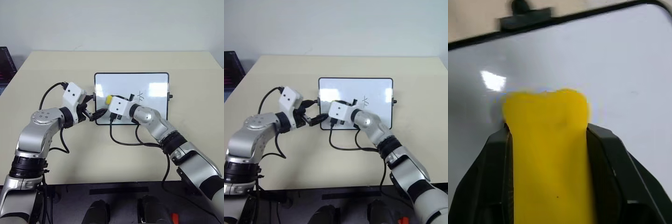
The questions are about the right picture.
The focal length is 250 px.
Operator: Guess how far the yellow eraser at column 547, row 126 is from the lens. Measure in millimeters.
Robot: around 97 mm
Operator: Need the camera-distance difference: pixel column 662, row 153 minus pixel column 519, row 220. Measure in millimeters.
Robot: around 33 mm
Operator: What depth does the camera see pixel column 561, row 206 at? Measure in millimeters.
Robot: around 82 mm
Operator: I'd like the distance from the camera to pixel column 588, row 137. Measure in millimeters.
Robot: around 93 mm
Operator: What's the distance to pixel column 666, row 211 from the camera position? Measure in millimeters.
Robot: around 65 mm
Operator: Calculate the distance from pixel column 666, row 211 to the yellow eraser at column 547, row 126. Measure in millimeters.
Robot: around 48 mm
Operator: Could you estimate how far pixel column 535, row 162 is from the camera? Measure in millimeters.
Robot: around 90 mm
